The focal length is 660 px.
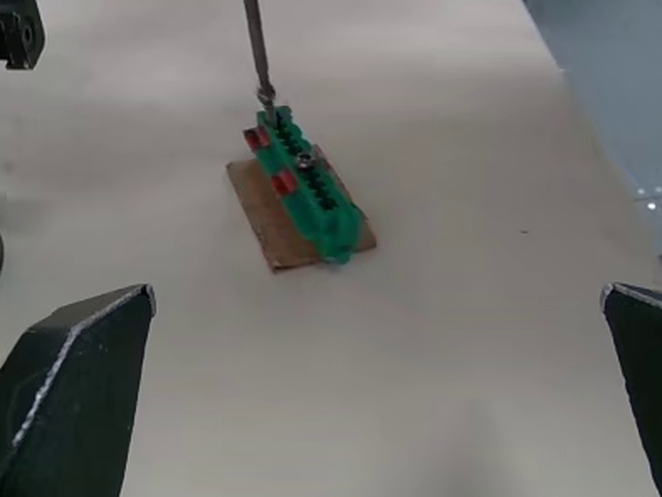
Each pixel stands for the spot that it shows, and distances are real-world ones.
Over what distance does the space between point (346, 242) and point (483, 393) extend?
0.154ft

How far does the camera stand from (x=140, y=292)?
0.316 feet

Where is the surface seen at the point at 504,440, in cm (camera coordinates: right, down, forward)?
(3.6, 4.0, 13.6)

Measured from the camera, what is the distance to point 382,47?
0.234 meters

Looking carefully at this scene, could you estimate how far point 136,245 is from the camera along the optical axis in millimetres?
166

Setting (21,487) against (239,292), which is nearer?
(21,487)

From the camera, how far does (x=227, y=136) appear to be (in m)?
0.197

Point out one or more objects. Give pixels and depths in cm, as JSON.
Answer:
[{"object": "block", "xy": [304, 192], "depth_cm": 16.0}]

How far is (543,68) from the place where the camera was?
231mm

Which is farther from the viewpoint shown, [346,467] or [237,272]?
[237,272]

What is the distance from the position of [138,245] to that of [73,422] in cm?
9.9

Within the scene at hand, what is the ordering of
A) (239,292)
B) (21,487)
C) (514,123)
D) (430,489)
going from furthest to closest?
1. (514,123)
2. (239,292)
3. (430,489)
4. (21,487)

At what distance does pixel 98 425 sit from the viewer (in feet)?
0.258

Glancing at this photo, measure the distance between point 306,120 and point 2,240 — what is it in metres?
0.093

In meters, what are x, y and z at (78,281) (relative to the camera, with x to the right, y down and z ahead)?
(-0.060, 0.008, 0.156)

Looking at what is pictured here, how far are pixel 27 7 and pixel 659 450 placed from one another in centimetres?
13.1

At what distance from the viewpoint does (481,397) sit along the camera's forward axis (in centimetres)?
14.2

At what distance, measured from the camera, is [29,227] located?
168 millimetres
